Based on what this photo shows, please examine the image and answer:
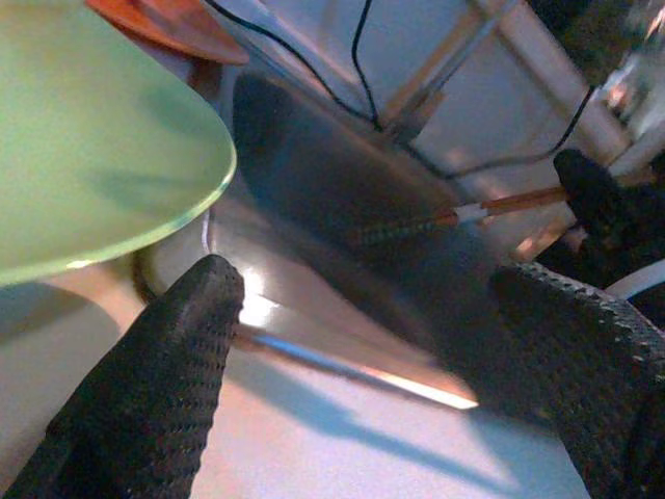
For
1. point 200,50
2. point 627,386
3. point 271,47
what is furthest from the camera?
point 271,47

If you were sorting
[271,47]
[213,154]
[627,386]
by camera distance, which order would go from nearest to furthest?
[627,386] < [213,154] < [271,47]

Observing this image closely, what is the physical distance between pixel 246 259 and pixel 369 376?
0.069 metres

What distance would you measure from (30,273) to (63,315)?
0.71 inches

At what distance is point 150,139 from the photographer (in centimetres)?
15.5

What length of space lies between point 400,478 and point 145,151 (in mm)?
148

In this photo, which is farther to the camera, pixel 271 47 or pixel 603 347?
pixel 271 47

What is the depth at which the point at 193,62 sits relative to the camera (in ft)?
0.916

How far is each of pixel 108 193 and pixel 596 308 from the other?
0.129m

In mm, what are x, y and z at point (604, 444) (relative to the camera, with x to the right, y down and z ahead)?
(44, 30, 67)

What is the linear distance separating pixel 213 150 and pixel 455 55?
1.466 feet

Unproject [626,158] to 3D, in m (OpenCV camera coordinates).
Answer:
(0.478, -0.157, 0.663)

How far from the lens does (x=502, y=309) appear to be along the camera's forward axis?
9.9 cm

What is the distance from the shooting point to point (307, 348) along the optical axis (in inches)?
6.07

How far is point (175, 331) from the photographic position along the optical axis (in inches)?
2.70

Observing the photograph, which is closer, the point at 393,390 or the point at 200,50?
the point at 393,390

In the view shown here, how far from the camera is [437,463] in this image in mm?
166

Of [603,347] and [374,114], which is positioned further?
[374,114]

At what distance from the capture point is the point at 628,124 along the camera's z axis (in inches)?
24.80

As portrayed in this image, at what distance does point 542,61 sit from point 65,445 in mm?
647

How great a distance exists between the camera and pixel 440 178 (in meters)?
0.653

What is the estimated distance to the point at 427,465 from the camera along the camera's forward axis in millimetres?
161

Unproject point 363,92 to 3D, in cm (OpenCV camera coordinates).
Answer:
(4.2, -21.6, 54.8)
